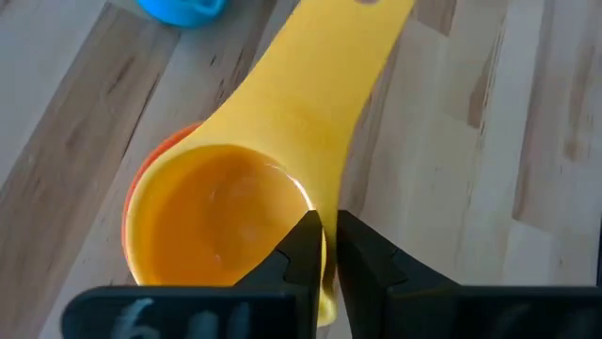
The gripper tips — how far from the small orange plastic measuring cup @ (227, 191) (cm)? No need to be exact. 4
